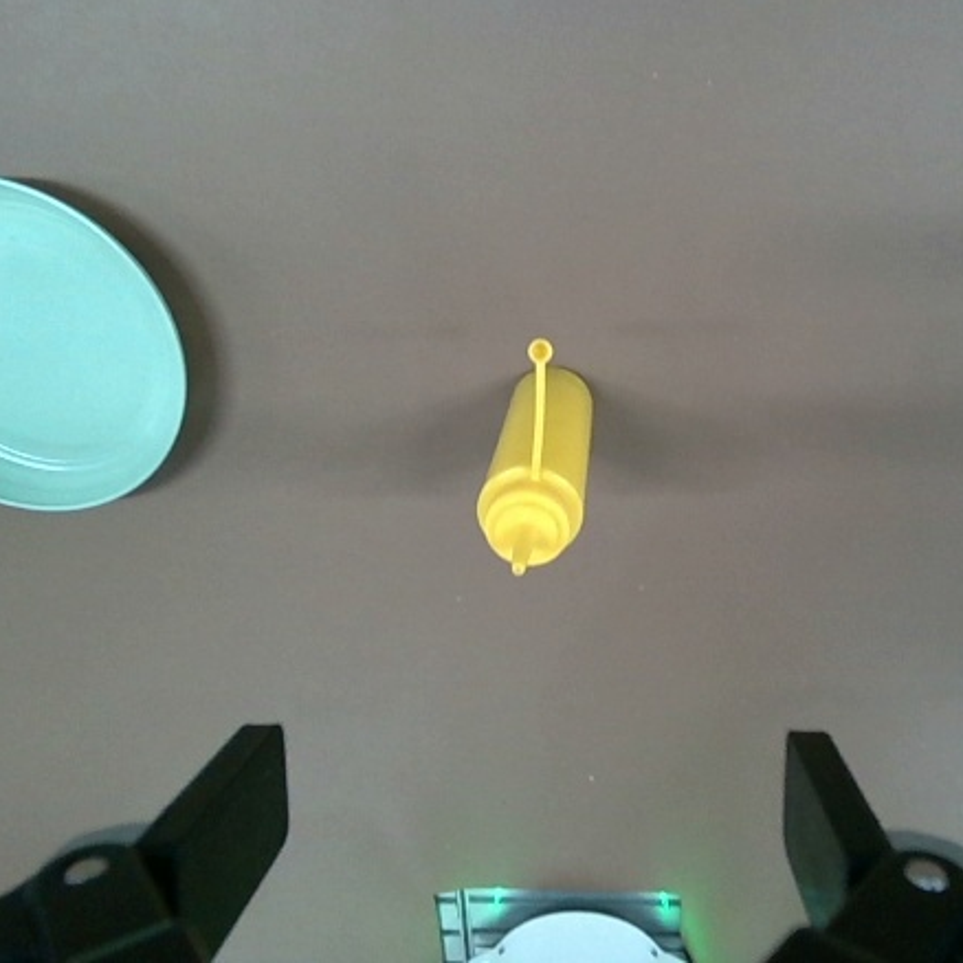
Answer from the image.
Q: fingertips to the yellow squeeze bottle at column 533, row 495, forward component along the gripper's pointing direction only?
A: Looks like 205 mm.
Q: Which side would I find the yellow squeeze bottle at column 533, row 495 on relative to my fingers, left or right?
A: I'd say left.
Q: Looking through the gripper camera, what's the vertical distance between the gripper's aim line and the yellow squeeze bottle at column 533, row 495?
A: 12 mm up in the tool frame.
